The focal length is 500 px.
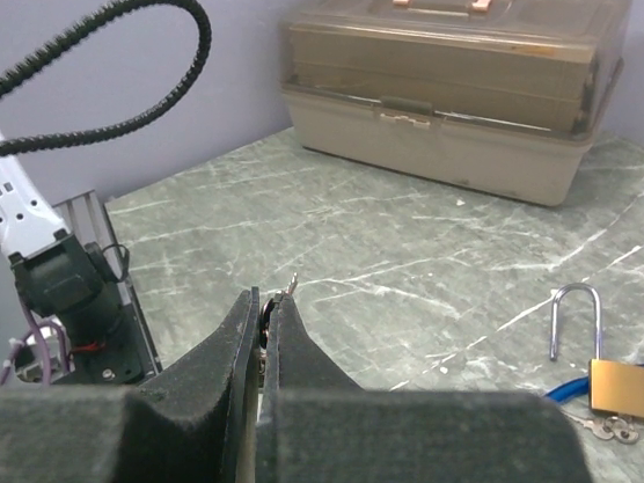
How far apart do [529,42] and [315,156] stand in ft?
1.154

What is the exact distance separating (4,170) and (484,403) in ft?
1.760

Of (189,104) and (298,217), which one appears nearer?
(298,217)

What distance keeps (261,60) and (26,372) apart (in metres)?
0.571

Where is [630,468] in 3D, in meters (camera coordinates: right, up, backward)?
(0.255, -0.189, -0.433)

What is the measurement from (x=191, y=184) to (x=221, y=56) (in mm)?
207

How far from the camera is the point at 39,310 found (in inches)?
19.05

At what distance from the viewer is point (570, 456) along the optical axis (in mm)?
32

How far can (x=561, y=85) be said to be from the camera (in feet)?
1.840

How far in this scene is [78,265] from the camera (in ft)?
1.601

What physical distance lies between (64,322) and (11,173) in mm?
173

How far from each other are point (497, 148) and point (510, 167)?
31mm

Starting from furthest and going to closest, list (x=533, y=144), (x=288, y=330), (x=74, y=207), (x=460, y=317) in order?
1. (x=74, y=207)
2. (x=533, y=144)
3. (x=460, y=317)
4. (x=288, y=330)

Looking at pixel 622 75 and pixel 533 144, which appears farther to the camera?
pixel 622 75

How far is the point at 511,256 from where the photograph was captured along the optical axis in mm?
613

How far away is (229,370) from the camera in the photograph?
0.085 m

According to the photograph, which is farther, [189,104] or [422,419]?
[189,104]

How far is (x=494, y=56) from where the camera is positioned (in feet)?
1.878

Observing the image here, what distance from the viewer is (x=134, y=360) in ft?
1.790

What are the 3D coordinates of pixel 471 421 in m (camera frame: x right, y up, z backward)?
(0.010, -0.011, -0.033)

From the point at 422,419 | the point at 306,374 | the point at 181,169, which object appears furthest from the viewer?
the point at 181,169

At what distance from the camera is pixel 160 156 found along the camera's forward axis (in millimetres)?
824

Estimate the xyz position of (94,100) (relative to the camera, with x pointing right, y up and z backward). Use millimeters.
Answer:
(-337, 209, -718)
